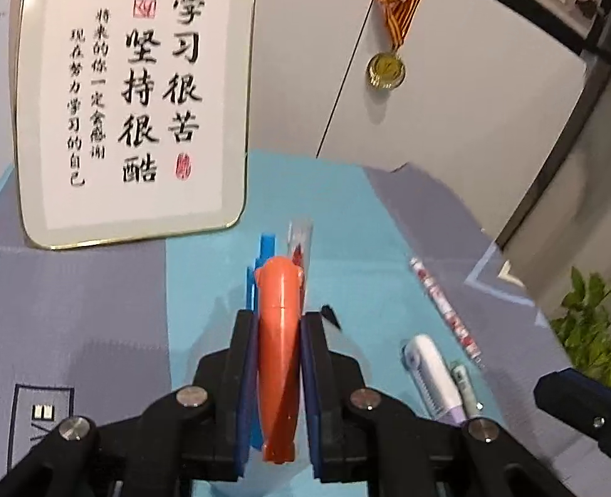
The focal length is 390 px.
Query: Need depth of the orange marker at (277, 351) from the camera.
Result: 11.4 centimeters.
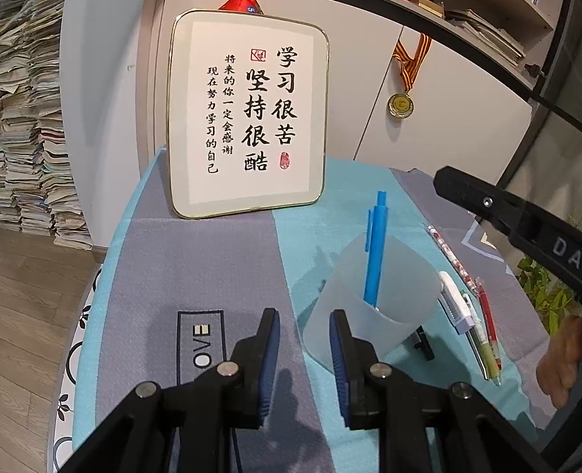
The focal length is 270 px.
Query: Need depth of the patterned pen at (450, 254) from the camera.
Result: 33.9 centimeters.
